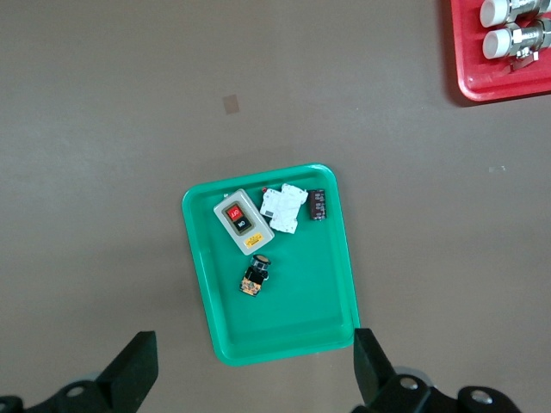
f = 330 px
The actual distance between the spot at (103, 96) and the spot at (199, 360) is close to 19.8 inches.
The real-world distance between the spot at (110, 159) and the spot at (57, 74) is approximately 6.5 inches.
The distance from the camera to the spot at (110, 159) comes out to 22.7 inches.
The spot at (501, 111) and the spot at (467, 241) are 9.1 inches apart.
